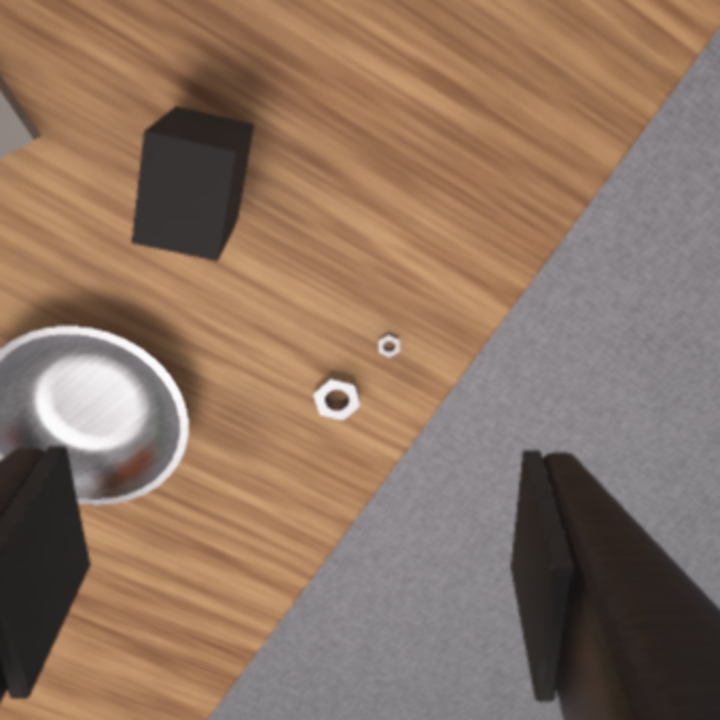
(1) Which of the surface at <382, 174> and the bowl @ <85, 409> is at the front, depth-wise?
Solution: The surface at <382, 174> is nearer the lens.
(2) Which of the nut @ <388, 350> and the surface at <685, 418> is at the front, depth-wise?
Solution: The nut @ <388, 350> is nearer the lens.
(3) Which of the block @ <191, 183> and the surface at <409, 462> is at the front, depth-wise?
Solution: The block @ <191, 183> is nearer the lens.
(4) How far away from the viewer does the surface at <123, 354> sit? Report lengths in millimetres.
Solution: Depth: 371 millimetres.
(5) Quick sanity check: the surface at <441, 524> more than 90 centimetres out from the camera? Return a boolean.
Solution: true
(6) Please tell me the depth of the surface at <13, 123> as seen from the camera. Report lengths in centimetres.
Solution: Estimated at 32 centimetres.
